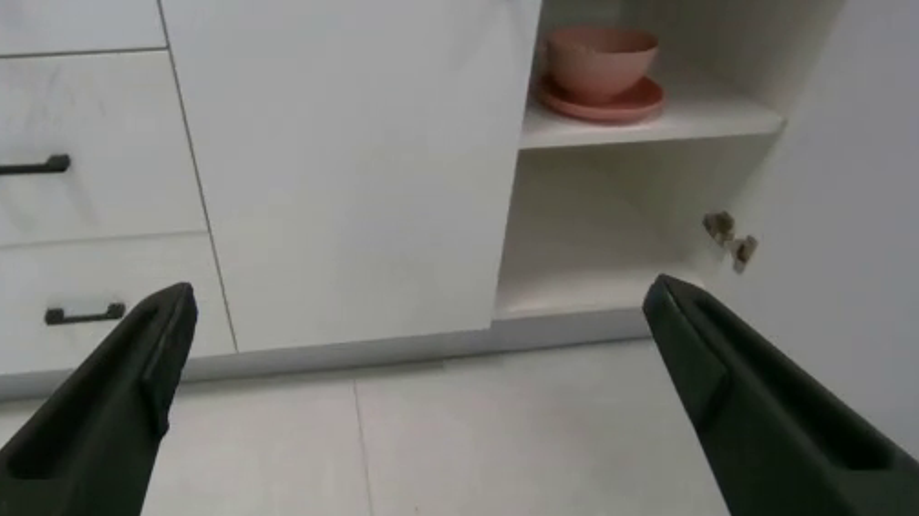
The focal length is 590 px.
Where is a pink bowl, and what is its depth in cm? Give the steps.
Position in the image: (600, 57)
Opposite edges: (547, 63), (651, 63)
Size in pixels = 651 - 547 = 104 px
Physical size ≈ 13.2 cm
Distance from the camera = focal length * physical size / size in pixels = 590 * 13.2 / 104 = 74.9 cm
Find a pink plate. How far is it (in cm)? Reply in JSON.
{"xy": [637, 103], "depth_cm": 78.2}
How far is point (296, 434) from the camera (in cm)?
89.4
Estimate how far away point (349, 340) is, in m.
0.88
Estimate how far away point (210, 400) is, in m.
0.94
